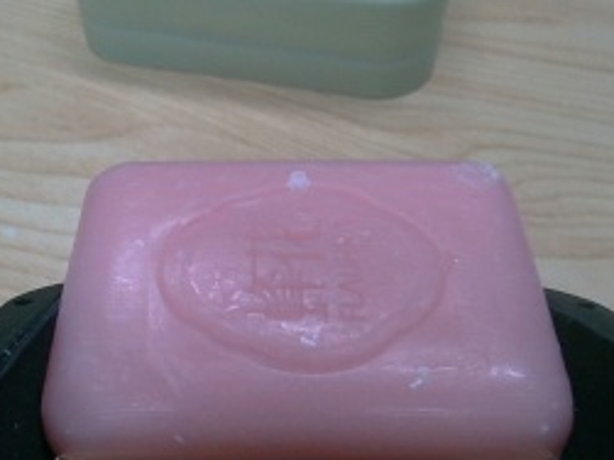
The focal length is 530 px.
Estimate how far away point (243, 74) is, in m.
0.175
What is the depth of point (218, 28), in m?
0.163
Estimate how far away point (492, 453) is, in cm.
7.1
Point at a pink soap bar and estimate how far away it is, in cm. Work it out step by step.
Pixel: (304, 336)
Opposite edges: (59, 319), (549, 319)
Size in pixels = 549 - 59 = 490 px
Real size ≈ 7.3 cm
Distance = focal length × real size / size in pixels = 530 × 7.3 / 490 = 7.9 cm
